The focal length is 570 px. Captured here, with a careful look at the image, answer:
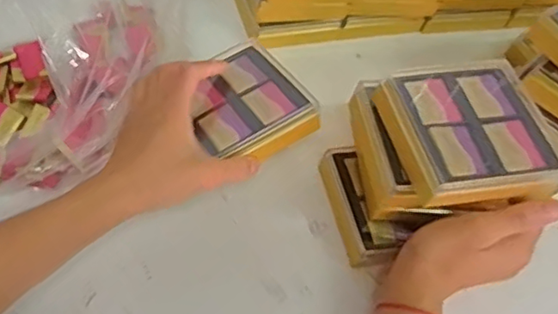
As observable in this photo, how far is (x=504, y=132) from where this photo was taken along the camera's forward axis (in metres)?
0.458

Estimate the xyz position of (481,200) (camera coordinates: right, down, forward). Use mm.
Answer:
(143, 29, 466)

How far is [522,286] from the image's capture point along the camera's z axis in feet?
1.841

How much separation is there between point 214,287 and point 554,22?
37.2 centimetres

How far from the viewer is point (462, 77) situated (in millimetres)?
481

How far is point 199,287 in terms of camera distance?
0.476 metres

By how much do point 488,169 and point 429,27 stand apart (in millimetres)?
299

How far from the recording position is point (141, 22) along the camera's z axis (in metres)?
0.593

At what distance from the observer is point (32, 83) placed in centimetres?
51.9

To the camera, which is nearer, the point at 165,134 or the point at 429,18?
the point at 165,134

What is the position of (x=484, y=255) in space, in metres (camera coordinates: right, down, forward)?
(0.142, 0.068, 0.467)

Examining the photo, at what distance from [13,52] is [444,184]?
16.31 inches

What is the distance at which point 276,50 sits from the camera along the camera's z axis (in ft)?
2.069

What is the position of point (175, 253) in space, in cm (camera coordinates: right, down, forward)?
(-8.9, 8.1, 48.5)

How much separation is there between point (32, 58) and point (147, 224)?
8.84 inches

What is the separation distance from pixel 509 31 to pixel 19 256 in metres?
0.592

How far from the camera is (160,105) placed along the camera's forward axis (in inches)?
16.94

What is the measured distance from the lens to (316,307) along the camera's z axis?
0.495 meters

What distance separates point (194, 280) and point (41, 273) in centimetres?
13.0
